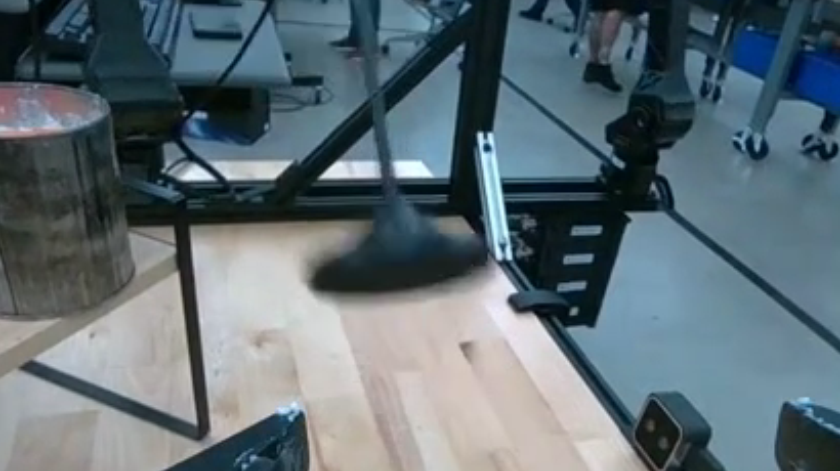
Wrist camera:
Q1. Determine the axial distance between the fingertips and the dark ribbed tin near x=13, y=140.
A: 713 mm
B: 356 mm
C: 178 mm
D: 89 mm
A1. C

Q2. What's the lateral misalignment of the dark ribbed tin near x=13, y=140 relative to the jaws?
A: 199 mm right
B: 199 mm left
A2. B

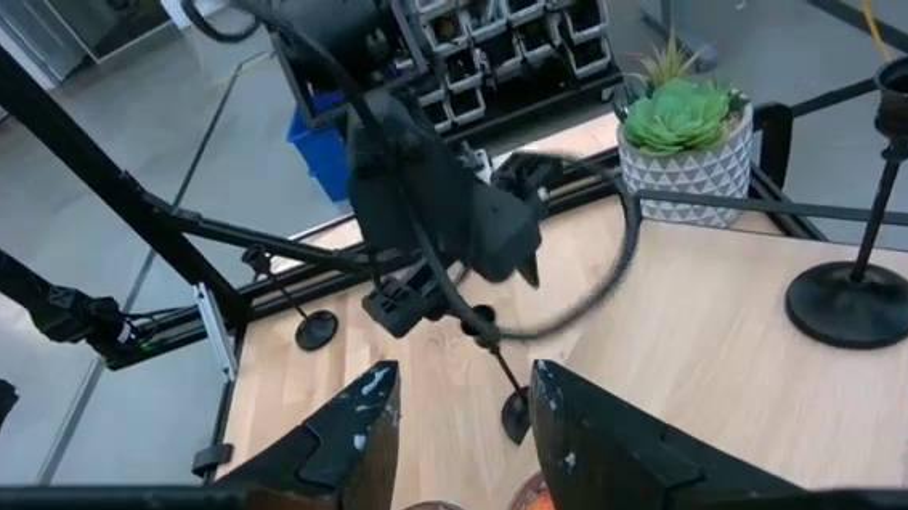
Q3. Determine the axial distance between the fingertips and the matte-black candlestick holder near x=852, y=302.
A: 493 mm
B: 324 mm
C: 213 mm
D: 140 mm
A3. C

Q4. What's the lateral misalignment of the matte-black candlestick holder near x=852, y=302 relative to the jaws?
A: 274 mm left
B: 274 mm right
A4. B

